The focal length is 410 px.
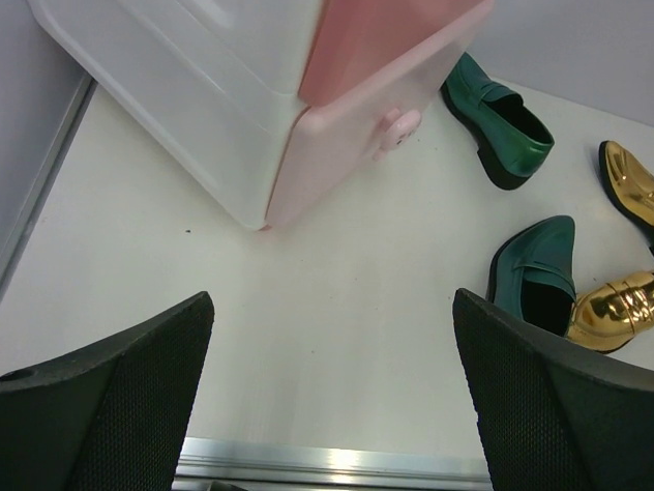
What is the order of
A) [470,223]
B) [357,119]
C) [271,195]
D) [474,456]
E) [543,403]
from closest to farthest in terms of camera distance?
1. [543,403]
2. [357,119]
3. [271,195]
4. [474,456]
5. [470,223]

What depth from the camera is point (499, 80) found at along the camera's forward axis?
81.9 cm

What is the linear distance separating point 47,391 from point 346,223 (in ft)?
1.72

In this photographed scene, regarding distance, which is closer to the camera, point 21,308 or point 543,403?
point 543,403

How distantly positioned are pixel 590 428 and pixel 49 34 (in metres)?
0.63

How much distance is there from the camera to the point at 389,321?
21.36 inches

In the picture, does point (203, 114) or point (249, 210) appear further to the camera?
point (249, 210)

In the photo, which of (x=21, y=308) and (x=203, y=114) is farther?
(x=21, y=308)

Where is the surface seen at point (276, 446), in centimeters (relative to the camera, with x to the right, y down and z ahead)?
(-5.6, 22.3, 44.9)

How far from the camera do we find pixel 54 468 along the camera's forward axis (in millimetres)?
74

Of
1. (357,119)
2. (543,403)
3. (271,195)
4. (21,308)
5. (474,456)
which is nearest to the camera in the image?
(543,403)

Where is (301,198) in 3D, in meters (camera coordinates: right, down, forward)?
(-0.026, -0.049, 0.425)

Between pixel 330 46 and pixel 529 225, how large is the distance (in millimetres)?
571

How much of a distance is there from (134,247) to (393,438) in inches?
15.35

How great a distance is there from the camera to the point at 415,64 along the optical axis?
0.35 meters

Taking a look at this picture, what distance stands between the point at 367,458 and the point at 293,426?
0.10 metres

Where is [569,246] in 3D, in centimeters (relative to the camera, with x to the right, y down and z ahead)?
(37.2, 0.1, 61.2)

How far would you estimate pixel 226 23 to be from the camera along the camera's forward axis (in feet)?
0.85

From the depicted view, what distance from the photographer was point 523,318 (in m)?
0.49

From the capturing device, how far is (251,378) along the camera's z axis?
469 millimetres

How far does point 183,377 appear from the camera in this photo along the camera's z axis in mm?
126

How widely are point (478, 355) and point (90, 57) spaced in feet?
1.61

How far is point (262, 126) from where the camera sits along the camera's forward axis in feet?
1.00
